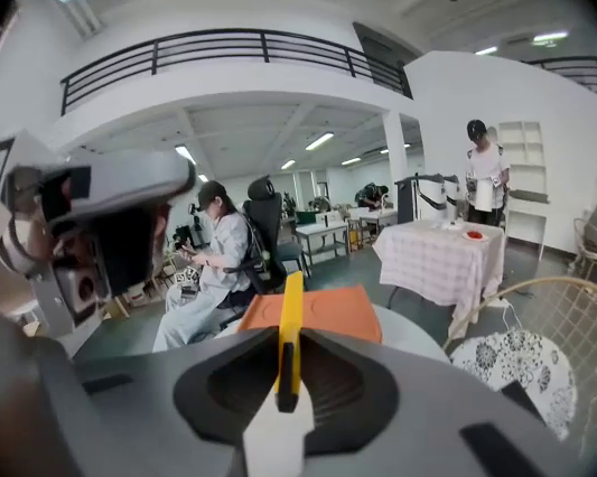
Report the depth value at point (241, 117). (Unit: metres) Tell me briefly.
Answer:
The camera sees point (241, 117) at a depth of 2.557 m.
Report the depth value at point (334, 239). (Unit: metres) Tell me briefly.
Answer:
The camera sees point (334, 239) at a depth of 2.776 m.
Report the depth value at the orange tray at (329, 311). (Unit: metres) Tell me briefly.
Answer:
The camera sees the orange tray at (329, 311) at a depth of 0.292 m.
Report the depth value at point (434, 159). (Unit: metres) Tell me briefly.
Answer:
The camera sees point (434, 159) at a depth of 2.704 m.
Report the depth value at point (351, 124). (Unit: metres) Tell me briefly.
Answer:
The camera sees point (351, 124) at a depth of 3.640 m.
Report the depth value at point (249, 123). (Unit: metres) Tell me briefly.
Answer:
The camera sees point (249, 123) at a depth of 2.876 m.
